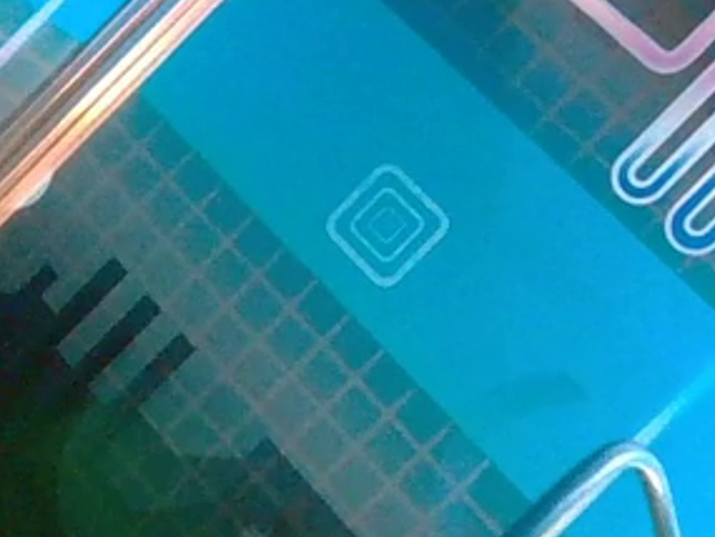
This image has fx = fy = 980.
How far from the camera would you say the surface at (518, 46) is? Tell me briefly.
74.2cm or so.
Can you tell how far the surface at (46, 99) is from the camera? Tell me briefly.
Approximately 79.3cm.
Estimate how far from the lens the surface at (101, 51) is. Tell me briefly.
Roughly 78.9cm from the viewpoint.
In this picture, how far from the camera is the surface at (412, 412)? Tell me briefly.
The surface at (412, 412) sits about 72.2cm away.
Compute the norm of the vector from the surface at (46, 99) to the surface at (191, 86). Tell me briefly.
Roughly 11.6cm in a straight line.
